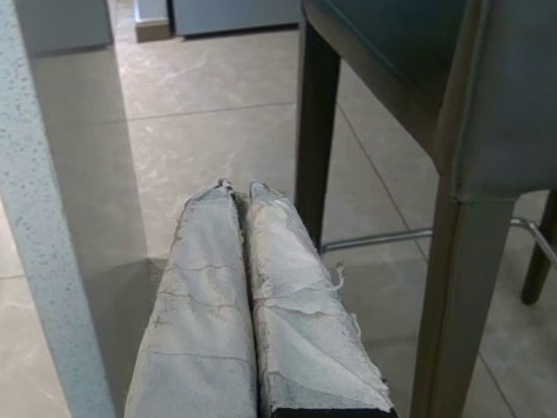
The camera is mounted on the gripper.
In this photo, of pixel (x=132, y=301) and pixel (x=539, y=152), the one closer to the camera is pixel (x=539, y=152).
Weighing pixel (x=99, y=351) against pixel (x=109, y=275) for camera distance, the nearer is pixel (x=99, y=351).
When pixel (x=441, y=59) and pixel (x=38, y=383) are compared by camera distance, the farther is pixel (x=38, y=383).
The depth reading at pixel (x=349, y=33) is 610 millimeters.
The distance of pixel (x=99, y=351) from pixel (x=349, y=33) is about 361 millimeters.
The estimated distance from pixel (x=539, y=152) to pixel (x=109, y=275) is 374 millimeters.
